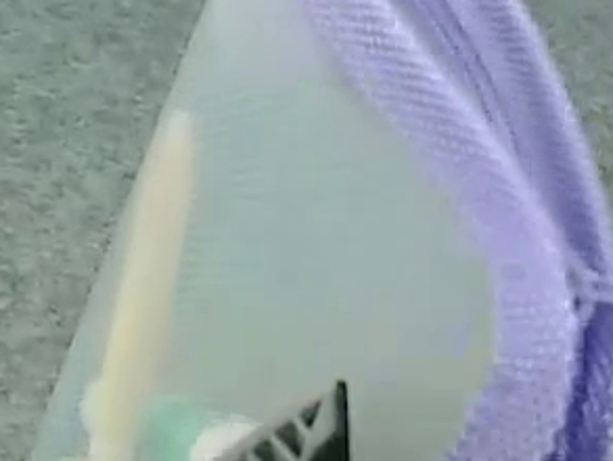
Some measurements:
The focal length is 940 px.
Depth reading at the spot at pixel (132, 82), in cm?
41.3
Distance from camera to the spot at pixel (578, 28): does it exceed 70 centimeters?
no
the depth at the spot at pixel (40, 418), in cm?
30.4
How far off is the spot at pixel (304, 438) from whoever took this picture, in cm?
11.7
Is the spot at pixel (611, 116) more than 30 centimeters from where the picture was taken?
yes
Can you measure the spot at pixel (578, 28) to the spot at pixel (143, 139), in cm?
27.5
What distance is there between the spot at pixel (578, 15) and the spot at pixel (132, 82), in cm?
27.3
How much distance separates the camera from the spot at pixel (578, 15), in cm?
54.3
